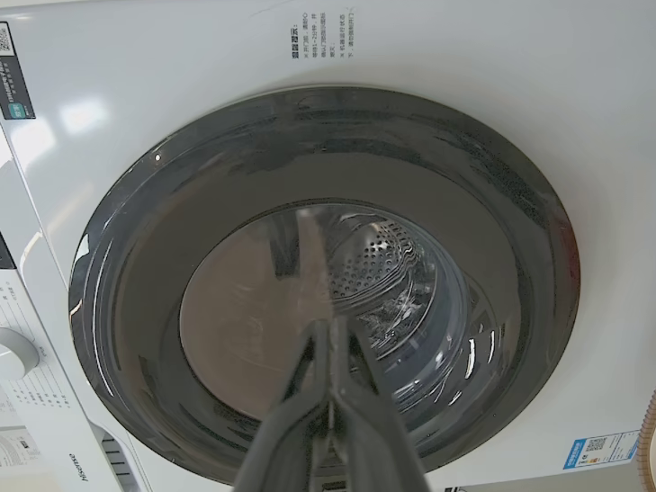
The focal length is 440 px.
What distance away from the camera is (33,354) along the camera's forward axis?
1.653ft

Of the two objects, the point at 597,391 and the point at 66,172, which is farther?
the point at 597,391

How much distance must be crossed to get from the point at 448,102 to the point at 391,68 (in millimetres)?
57

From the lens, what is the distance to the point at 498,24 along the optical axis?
1.221 feet

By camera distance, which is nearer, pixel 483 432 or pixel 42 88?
pixel 42 88

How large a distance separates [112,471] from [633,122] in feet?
2.496

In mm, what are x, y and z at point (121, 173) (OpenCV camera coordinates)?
(-181, -64, 397)

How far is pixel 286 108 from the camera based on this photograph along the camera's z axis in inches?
13.70

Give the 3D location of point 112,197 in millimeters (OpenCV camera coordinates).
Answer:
(-183, -41, 382)

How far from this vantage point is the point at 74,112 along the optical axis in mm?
374

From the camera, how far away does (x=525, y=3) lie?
36.8 centimetres

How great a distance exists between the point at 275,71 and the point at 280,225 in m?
0.155

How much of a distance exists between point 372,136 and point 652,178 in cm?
29.8

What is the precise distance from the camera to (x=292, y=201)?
39.6 cm

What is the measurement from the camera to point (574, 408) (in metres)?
0.584

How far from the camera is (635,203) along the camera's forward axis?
0.455 meters

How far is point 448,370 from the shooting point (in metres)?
0.530

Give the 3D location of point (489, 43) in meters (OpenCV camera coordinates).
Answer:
(0.131, -0.163, 0.377)

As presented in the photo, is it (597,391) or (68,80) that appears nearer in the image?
(68,80)

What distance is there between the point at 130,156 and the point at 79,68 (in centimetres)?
7.3

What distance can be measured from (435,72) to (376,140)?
77 mm
